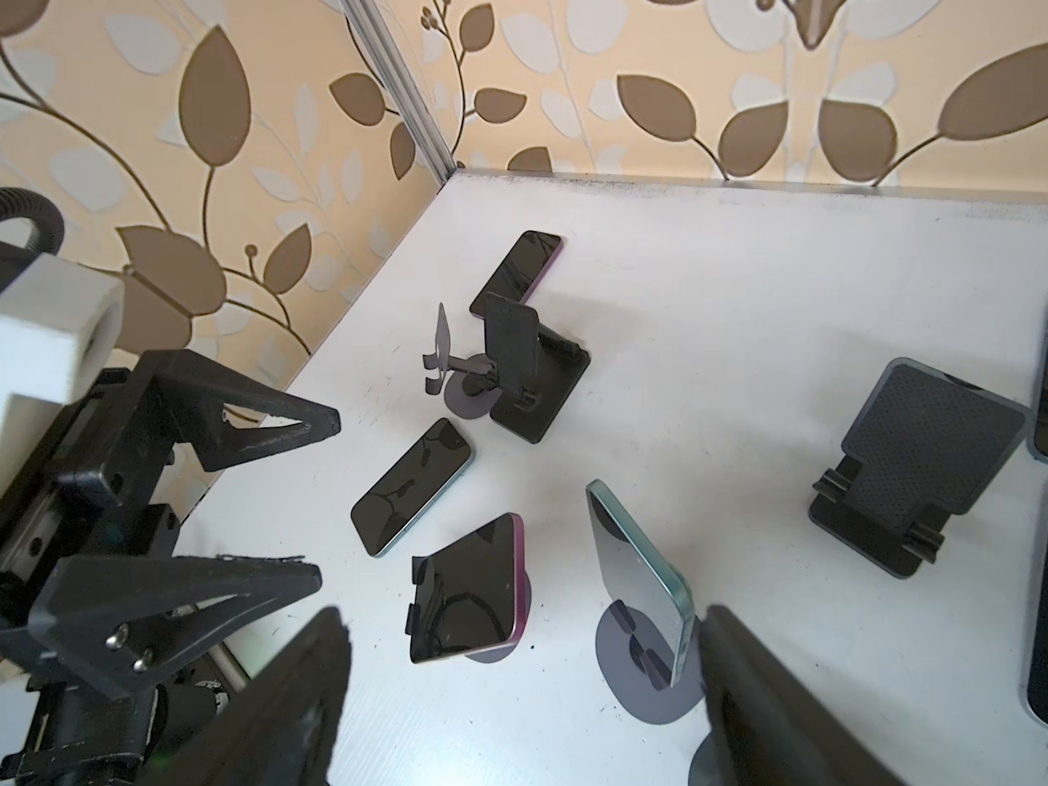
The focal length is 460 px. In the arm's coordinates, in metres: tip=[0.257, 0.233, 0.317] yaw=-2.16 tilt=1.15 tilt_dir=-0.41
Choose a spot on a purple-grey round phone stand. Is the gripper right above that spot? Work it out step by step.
Purple-grey round phone stand: at (655, 706)
Spot straight below the gripper: (676, 715)
Error right in the picture ≈ -0.014 m
Error up in the picture ≈ 0.005 m
Picture right, in the arm's axes = (cos(yaw), sin(yaw)) = (cos(-2.16), sin(-2.16)) = (-0.556, -0.831)
Picture up, in the arm's axes = (-sin(yaw), cos(yaw)) = (0.831, -0.556)
Move = error right · picture right + error up · picture up = -0.014 · (-0.556, -0.831) + 0.005 · (0.831, -0.556) = (0.012, 0.009) m
Target = tip + move = (0.257, 0.233) + (0.012, 0.009) = (0.269, 0.242) m
Distance to move = √(0.012² + 0.009²) = 0.015 m
Lined up (within 0.02 m)? 0.015 < 0.02, so yes
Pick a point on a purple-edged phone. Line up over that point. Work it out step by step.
Purple-edged phone: at (469, 610)
Spot straight below the gripper: (676, 715)
Error right in the picture ≈ -0.112 m
Error up in the picture ≈ 0.049 m
Picture right, in the arm's axes = (cos(yaw), sin(yaw)) = (cos(-2.16), sin(-2.16)) = (-0.556, -0.831)
Picture up, in the arm's axes = (-sin(yaw), cos(yaw)) = (0.831, -0.556)
Move = error right · picture right + error up · picture up = -0.112 · (-0.556, -0.831) + 0.049 · (0.831, -0.556) = (0.103, 0.066) m
Target = tip + move = (0.257, 0.233) + (0.103, 0.066) = (0.360, 0.299) m
Distance to move = √(0.103² + 0.066²) = 0.122 m
Lined up to begin with (within 0.02 m)? 0.122 ≥ 0.02, so no
